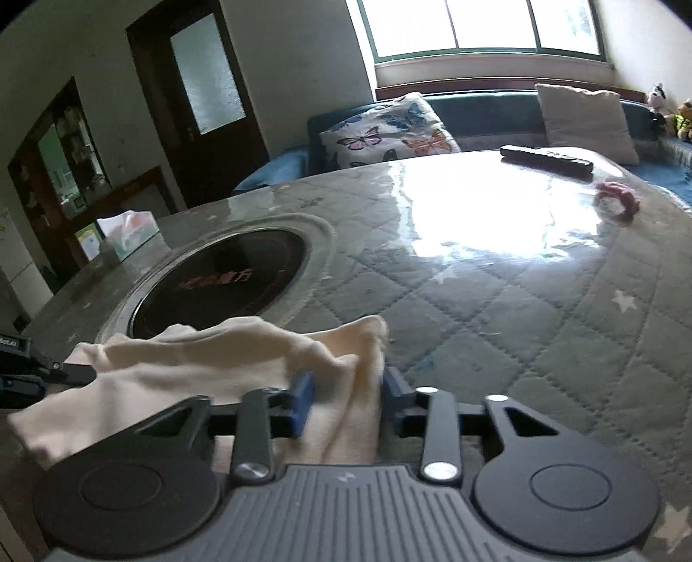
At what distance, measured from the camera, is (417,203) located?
379 millimetres

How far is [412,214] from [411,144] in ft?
4.224

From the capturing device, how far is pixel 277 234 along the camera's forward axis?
16.22 inches

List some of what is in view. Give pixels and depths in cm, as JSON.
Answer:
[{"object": "quilted table", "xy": [520, 302], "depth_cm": 20.2}]

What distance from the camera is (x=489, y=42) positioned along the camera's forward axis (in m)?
1.792

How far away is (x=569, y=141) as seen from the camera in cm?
131.4

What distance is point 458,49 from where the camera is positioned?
6.231ft

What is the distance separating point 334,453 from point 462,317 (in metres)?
0.127

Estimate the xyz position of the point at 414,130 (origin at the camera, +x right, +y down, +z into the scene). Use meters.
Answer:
(0.352, -0.860, 1.444)

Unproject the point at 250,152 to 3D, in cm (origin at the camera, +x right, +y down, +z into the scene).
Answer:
(-72.5, -113.5, 221.6)

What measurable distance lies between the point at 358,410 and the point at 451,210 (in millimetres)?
279

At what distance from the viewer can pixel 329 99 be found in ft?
5.770

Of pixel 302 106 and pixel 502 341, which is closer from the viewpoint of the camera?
pixel 502 341

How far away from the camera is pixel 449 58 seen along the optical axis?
6.150 ft

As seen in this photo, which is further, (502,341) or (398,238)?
(398,238)

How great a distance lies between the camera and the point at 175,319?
31.1cm

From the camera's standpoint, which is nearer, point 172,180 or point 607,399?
point 607,399

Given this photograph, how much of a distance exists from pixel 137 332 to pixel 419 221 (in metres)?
0.343
